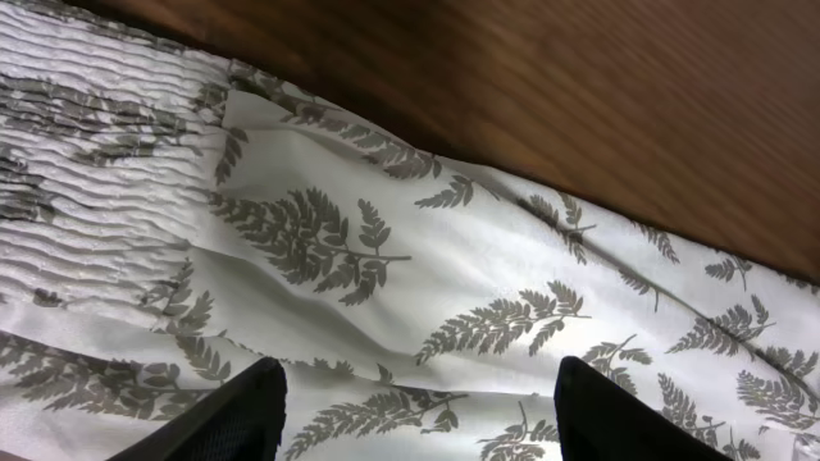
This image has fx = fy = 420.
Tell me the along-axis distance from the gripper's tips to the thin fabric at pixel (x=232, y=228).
roughly 9.1 cm
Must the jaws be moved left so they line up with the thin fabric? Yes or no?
yes
